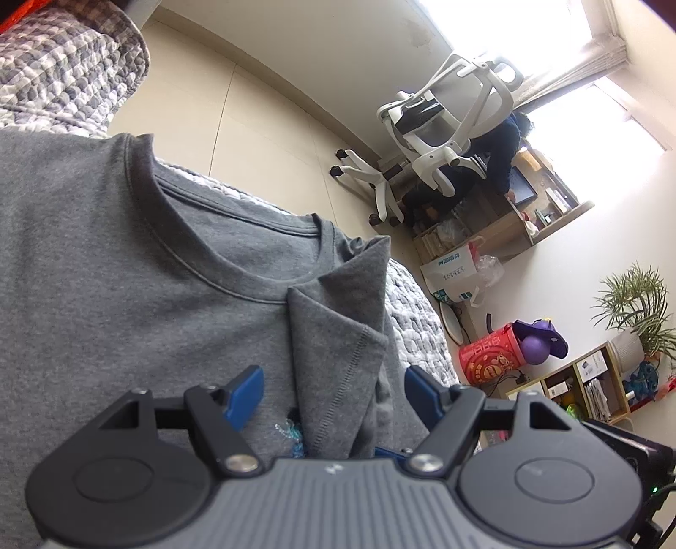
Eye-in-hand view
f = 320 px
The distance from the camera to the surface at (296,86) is 5.3 feet.
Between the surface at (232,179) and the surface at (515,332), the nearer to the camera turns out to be the surface at (232,179).
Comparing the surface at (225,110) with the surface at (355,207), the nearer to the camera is the surface at (225,110).
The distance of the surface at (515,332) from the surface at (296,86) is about 6.4 feet.
